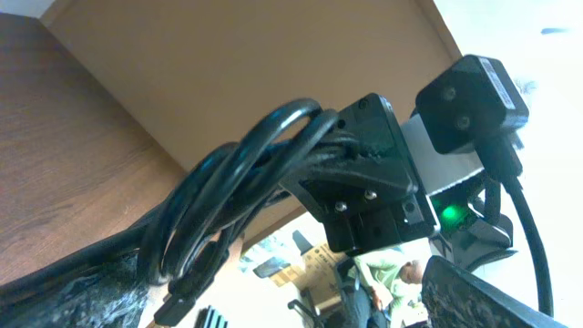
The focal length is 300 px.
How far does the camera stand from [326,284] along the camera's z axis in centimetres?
288.1

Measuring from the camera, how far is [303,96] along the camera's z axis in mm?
807

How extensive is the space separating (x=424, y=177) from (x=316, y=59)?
2.143 ft

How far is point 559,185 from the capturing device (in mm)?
2413

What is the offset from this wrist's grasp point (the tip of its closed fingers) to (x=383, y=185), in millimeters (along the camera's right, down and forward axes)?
(52, -22, 69)

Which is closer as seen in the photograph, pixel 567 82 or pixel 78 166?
pixel 78 166

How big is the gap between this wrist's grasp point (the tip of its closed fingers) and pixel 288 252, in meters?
2.47

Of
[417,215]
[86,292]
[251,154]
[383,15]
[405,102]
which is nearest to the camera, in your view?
[86,292]

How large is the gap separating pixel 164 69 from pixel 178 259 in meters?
0.82

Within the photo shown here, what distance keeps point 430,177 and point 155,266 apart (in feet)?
0.53

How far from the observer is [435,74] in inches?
30.46

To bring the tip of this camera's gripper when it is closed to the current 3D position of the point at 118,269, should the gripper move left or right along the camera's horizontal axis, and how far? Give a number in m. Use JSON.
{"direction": "left", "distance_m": 0.045}

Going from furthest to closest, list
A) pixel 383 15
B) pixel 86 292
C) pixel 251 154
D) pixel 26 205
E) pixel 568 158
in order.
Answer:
pixel 568 158
pixel 383 15
pixel 26 205
pixel 251 154
pixel 86 292

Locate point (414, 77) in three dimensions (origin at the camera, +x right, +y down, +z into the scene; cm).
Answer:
(32.2, -22.9, 78.0)

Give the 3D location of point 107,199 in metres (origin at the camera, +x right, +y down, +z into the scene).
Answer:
(-0.364, 0.070, 0.580)

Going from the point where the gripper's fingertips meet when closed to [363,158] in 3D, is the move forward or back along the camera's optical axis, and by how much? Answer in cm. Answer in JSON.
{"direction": "forward", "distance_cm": 6.9}

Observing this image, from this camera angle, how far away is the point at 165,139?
2.794ft

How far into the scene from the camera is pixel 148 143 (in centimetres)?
81.3

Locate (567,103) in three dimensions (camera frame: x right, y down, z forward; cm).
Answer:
(210.3, -46.8, 224.1)

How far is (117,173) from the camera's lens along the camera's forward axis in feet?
2.11

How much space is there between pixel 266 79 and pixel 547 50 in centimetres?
242.4

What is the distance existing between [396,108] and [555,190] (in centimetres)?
252.0

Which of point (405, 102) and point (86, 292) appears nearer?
point (86, 292)

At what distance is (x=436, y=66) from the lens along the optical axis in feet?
2.52

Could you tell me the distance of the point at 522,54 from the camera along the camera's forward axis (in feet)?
7.08

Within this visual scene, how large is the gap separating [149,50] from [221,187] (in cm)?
83.4
